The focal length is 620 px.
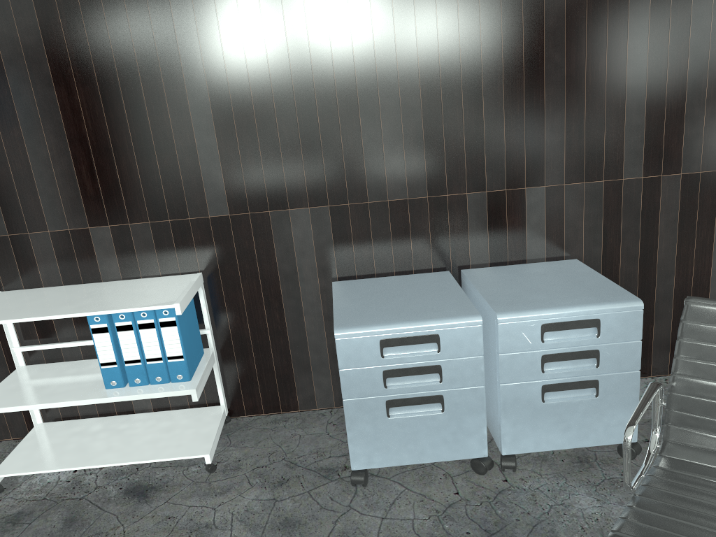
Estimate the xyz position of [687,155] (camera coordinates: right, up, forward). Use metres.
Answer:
(1.28, 0.44, 2.41)

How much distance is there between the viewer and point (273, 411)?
2.68 m

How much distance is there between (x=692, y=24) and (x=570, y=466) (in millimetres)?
1661

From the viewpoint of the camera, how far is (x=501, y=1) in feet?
7.32

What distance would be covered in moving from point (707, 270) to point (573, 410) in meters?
0.98

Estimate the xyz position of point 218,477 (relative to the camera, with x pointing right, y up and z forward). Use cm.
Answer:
(-51, -76, 227)

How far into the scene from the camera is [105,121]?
227 centimetres

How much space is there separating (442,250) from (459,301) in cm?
42

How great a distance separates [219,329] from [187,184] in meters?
0.60

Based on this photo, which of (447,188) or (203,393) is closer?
(447,188)

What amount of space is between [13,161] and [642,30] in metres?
2.36

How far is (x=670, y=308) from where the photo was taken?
260 cm

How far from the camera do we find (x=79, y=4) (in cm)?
216

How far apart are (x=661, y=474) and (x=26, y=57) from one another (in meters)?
2.37

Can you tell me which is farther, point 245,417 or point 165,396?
point 245,417

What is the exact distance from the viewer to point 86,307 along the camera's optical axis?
211cm

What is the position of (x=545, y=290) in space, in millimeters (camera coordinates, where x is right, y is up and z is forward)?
(644, -76, 2134)

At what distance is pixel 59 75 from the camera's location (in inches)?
87.2

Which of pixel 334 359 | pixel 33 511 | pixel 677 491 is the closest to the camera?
pixel 677 491

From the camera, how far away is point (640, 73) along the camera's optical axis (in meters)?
2.31

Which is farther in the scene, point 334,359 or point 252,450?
point 334,359

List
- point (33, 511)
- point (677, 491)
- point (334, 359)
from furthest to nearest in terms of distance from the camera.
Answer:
point (334, 359) → point (33, 511) → point (677, 491)

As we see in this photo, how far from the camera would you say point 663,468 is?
1492mm
